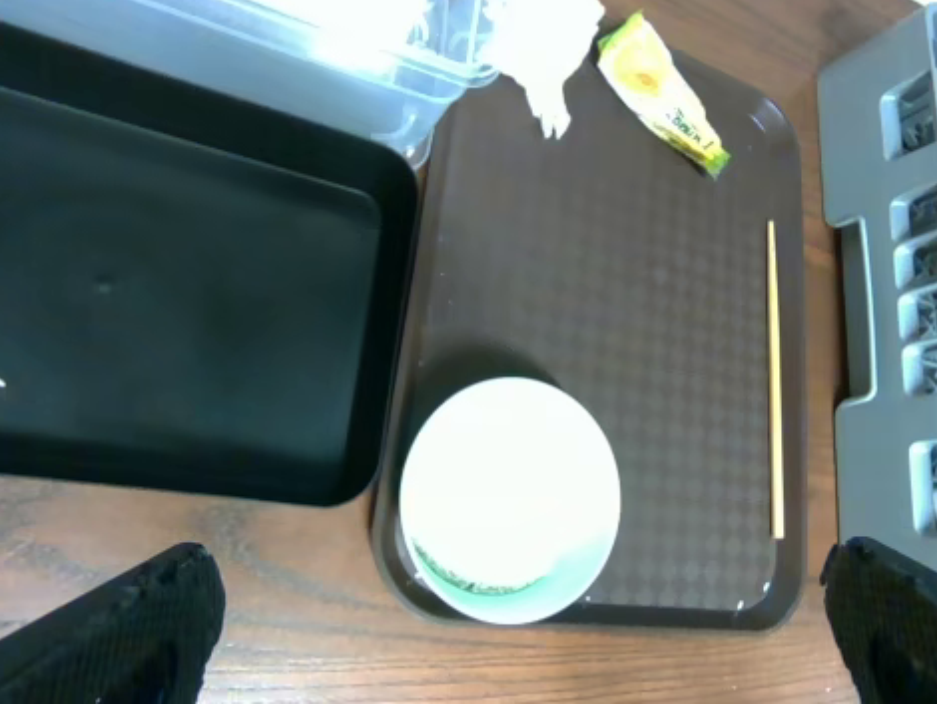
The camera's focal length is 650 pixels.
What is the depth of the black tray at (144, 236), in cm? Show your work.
Actual size ≈ 18.9 cm
Edge pixels: (109, 482), (149, 75)
Size in pixels = √((149 - 109)² + (482 - 75)²) = 409 px
Distance from the camera = focal length × actual size / size in pixels = 650 × 18.9 / 409 = 30.0 cm
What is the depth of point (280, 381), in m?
0.33
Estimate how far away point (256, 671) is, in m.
0.30
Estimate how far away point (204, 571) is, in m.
0.09
